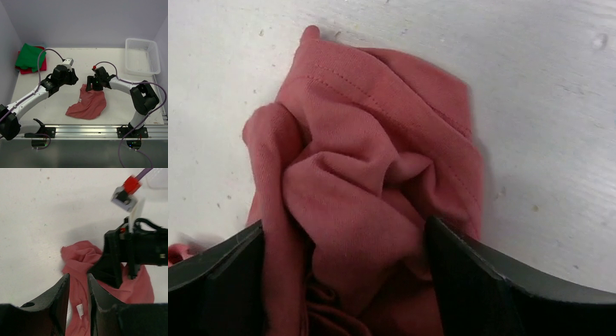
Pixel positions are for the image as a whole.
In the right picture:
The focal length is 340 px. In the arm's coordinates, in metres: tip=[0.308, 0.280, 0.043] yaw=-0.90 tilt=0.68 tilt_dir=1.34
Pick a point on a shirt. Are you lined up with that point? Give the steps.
Shirt: at (363, 185)
Going straight down, the gripper lands at: (351, 223)
Gap right in the image: about 0.012 m
Gap up in the image: about 0.025 m
Image right, in the arm's axes = (cos(yaw), sin(yaw)) = (cos(-0.90), sin(-0.90)) = (0.622, -0.783)
Image up, in the arm's axes = (-sin(yaw), cos(yaw)) = (0.783, 0.622)
Move = gap right * image right + gap up * image up = 0.012 * (0.622, -0.783) + 0.025 * (0.783, 0.622) = (0.027, 0.006) m
Goal = tip + move = (0.308, 0.280) + (0.027, 0.006) = (0.335, 0.286) m
Distance to move = sqrt(0.027^2 + 0.006^2) = 0.028 m
Lined up (within 0.02 m)? 0.028 >= 0.02, so no
